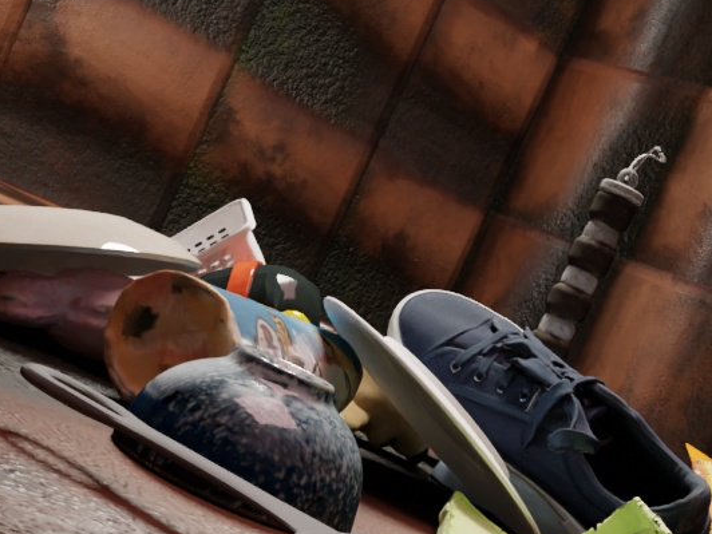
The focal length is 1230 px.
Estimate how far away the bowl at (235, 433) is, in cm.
54.9
